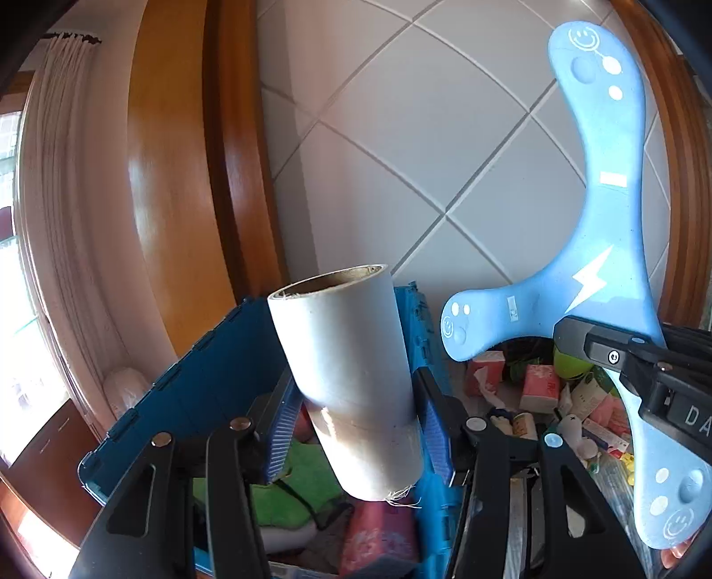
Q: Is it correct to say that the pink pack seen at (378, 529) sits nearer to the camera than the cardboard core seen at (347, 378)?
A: No
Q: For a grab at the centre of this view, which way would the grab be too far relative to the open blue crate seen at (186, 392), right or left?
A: Right
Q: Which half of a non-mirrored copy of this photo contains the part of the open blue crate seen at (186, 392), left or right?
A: Left
